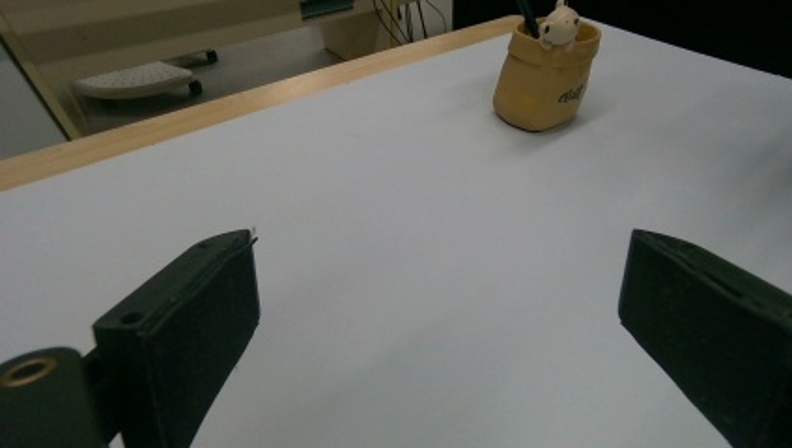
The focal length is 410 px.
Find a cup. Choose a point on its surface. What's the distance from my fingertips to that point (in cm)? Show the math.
Where the fingertips would meet: pixel (431, 250), depth ≈ 11.4 cm
Cup: pixel (542, 79), depth ≈ 33.5 cm
Forward = object depth - fingertip depth = 33.5 - 11.4 = 22.1 cm
Right of the fingertips ≈ 11.1 cm
Down from the fingertips ≈ -12.7 cm
Total distance = sqrt(forward^2 + right^2 + down^2) = sqrt(22.1^2 + 11.1^2 + (-12.7)^2) = 27.8 cm
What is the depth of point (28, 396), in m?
0.052
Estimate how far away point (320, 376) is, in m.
0.203
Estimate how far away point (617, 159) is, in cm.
33.6
